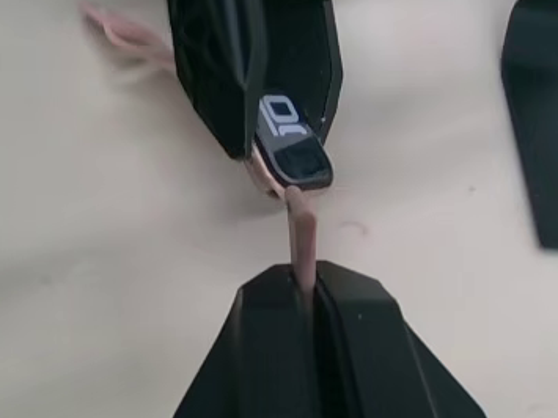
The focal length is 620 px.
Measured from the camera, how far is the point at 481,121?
0.284 metres

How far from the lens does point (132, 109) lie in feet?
0.756

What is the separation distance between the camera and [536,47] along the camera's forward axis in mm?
299

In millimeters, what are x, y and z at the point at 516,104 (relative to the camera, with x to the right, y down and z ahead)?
(108, -48, 290)

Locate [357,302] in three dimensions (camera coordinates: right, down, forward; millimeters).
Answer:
(10, 12, 79)

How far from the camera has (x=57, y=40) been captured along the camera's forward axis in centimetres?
23.8

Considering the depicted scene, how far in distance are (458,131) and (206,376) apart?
0.228 meters

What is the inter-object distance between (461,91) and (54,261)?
19.4 cm

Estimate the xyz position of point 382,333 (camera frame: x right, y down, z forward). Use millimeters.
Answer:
(12, 15, 74)

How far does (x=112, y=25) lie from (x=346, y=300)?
7.71 inches

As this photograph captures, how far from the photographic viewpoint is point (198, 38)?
174 millimetres

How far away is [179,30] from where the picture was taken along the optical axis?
0.180 metres

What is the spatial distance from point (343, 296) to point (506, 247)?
19.3 cm

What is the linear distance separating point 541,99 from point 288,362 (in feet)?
0.873

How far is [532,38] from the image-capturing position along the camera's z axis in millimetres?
297

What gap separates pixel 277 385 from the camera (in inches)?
2.61

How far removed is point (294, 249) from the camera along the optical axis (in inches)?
3.73
